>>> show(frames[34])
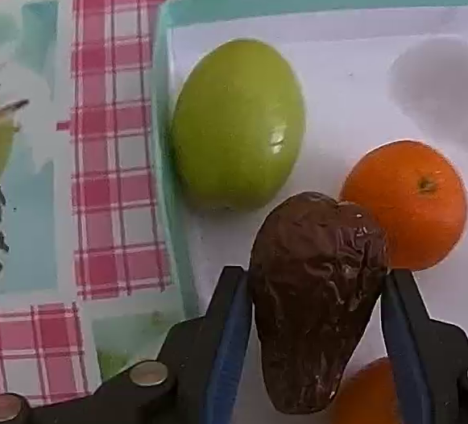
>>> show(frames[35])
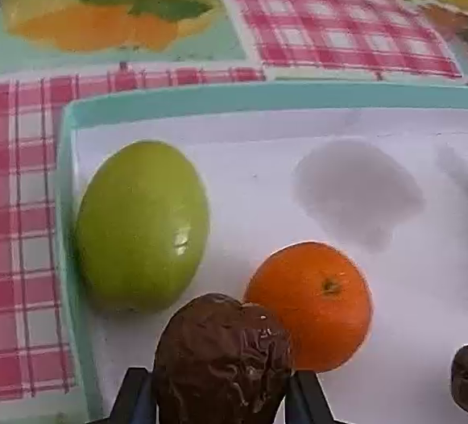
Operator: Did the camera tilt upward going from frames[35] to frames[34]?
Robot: no
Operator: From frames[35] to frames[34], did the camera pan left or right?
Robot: left
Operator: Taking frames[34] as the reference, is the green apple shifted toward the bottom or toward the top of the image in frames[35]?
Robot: toward the bottom
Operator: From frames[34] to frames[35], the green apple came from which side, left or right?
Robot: right
